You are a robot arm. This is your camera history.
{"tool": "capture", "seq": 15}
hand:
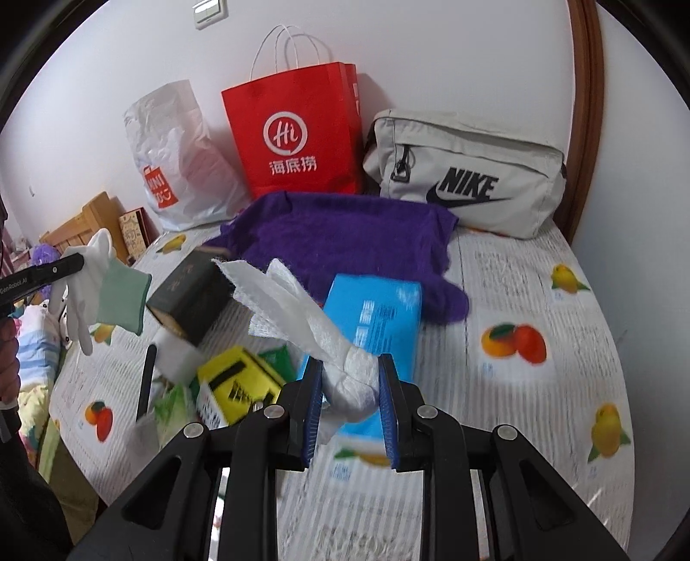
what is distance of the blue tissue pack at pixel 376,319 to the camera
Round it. 22 cm.
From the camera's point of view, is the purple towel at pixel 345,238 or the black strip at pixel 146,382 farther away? The purple towel.
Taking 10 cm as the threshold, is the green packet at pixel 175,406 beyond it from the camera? Yes.
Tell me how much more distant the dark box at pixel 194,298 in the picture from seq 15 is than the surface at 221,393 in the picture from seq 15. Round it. 7 cm.
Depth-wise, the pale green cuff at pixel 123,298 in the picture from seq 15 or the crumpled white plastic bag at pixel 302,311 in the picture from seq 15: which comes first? The crumpled white plastic bag.
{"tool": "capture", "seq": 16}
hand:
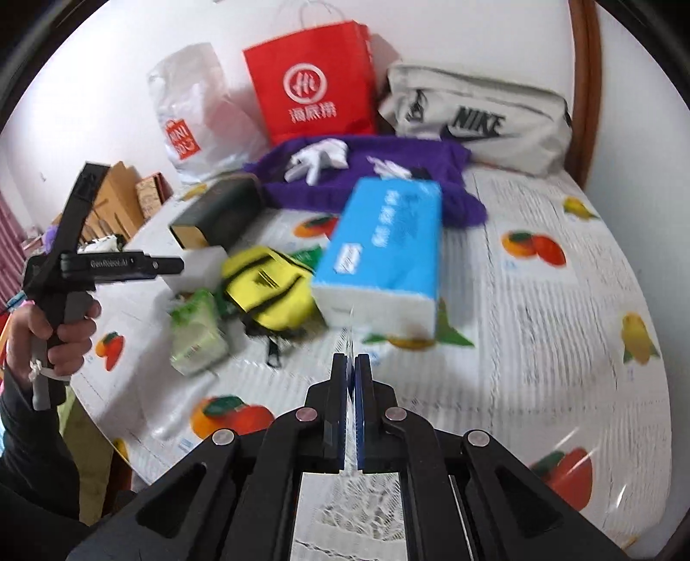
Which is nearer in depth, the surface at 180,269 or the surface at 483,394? The surface at 483,394.
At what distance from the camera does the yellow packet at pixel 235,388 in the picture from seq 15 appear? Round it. 22 cm.
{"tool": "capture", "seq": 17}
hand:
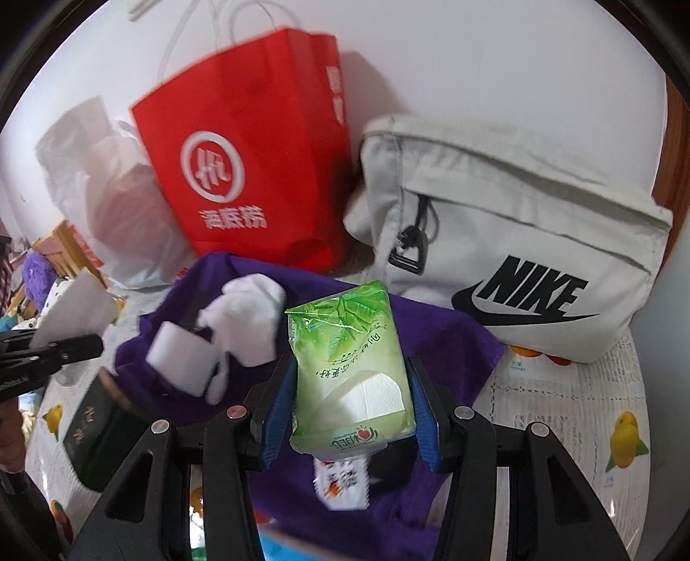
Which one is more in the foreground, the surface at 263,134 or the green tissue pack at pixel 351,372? The green tissue pack at pixel 351,372.
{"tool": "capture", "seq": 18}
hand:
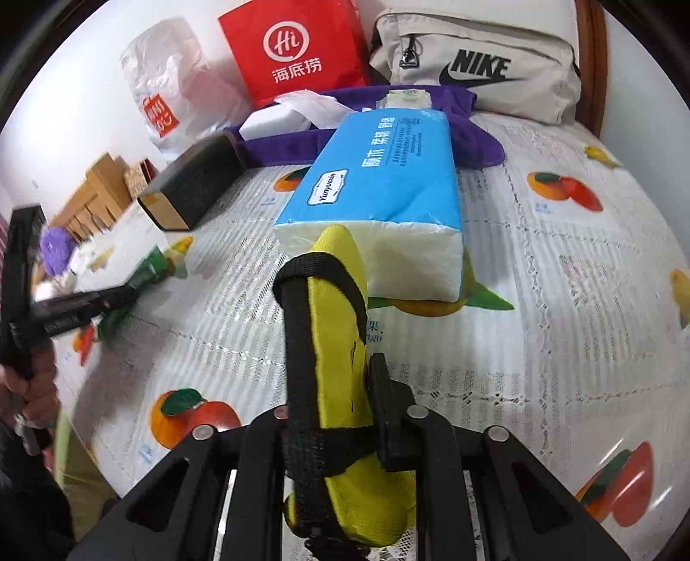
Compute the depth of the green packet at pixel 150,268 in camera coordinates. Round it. 20 cm.
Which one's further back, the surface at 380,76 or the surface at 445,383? The surface at 380,76.
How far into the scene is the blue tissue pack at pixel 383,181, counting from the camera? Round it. 12 cm.
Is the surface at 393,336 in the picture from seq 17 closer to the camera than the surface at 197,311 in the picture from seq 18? Yes.
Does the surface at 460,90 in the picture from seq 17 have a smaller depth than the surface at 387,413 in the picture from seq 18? No.
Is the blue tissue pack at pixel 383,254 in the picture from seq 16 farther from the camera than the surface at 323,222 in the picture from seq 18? Yes.
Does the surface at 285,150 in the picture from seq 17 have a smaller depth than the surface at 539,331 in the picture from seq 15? Yes.
